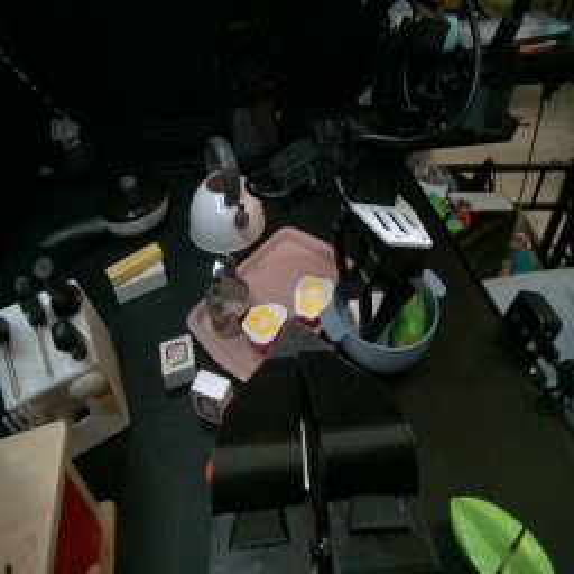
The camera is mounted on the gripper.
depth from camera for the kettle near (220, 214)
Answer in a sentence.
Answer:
The camera is separated from the kettle near (220, 214) by 53.6 cm.
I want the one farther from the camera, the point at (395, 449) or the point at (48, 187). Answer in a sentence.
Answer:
Of the point at (395, 449) and the point at (48, 187), the more remote from the camera is the point at (48, 187).
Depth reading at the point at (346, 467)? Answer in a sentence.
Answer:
The camera is separated from the point at (346, 467) by 6.2 cm.
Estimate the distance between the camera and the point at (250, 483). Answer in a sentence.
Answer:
The depth of the point at (250, 483) is 6.2 cm.
